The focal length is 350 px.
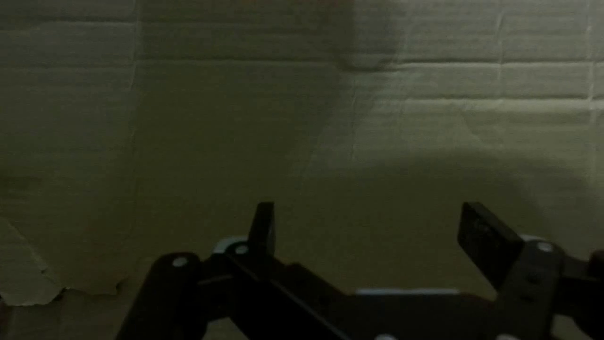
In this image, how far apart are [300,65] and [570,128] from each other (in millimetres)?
184

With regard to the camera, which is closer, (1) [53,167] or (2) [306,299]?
(2) [306,299]

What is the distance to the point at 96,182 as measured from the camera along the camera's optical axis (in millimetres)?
235

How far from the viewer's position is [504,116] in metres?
0.230

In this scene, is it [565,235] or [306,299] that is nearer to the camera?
[306,299]

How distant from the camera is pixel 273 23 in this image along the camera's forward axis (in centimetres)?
22.7

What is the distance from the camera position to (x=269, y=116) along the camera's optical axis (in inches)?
9.09

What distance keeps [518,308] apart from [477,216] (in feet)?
0.236

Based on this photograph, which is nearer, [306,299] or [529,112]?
[306,299]

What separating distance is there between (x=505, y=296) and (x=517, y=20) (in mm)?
212

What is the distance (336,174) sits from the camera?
0.764ft

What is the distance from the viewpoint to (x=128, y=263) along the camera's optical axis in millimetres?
240

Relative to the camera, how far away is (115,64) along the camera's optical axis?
22.9cm

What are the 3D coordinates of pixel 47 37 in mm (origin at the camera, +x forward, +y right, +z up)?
(227, -168, 88)

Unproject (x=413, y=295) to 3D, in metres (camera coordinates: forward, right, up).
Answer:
(0.096, 0.030, -0.034)

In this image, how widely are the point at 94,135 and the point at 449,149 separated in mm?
238

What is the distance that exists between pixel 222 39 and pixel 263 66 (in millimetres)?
32

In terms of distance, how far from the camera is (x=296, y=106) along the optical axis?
0.756 feet

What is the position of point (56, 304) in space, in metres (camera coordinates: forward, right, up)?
(0.243, -0.174, -0.093)

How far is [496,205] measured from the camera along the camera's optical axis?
0.234 meters

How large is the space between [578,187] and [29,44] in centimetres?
37.6
